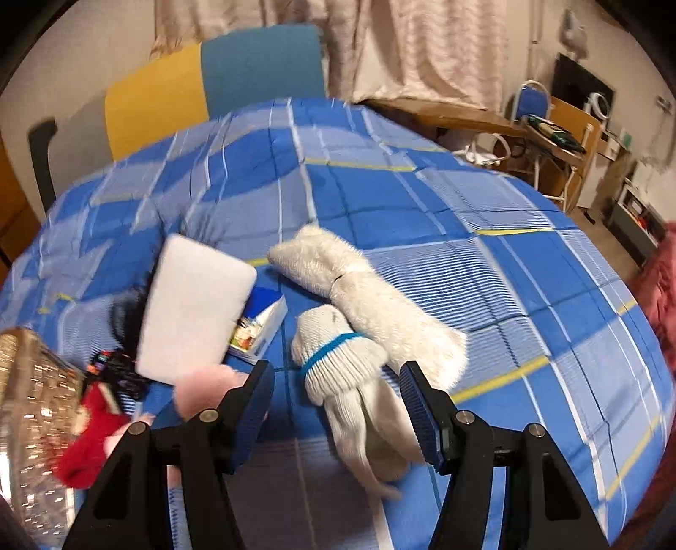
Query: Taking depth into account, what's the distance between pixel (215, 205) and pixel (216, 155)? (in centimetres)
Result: 15.5 centimeters.
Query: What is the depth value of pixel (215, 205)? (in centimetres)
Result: 32.3 centimeters.
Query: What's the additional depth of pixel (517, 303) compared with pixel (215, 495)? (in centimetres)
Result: 15.9 centimeters.
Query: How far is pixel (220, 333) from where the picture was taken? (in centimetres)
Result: 14.7 centimeters.
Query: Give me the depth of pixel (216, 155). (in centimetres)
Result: 39.0 centimeters.
